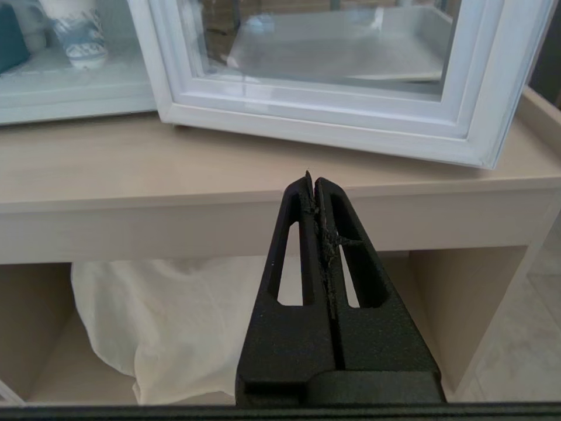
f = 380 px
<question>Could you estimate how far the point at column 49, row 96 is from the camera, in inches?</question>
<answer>The point at column 49, row 96 sits about 19.0 in away.</answer>
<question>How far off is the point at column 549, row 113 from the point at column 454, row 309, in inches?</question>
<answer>Approximately 15.2 in.</answer>
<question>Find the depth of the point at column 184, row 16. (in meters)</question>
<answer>Roughly 0.399 m.</answer>
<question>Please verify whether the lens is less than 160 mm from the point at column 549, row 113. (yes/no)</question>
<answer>No.</answer>
